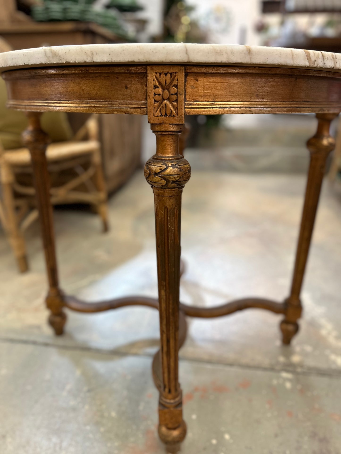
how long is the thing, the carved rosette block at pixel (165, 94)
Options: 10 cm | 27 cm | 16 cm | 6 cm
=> 10 cm
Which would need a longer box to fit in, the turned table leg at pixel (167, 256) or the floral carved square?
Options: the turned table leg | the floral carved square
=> the turned table leg
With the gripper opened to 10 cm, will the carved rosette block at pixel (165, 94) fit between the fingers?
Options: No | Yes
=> Yes
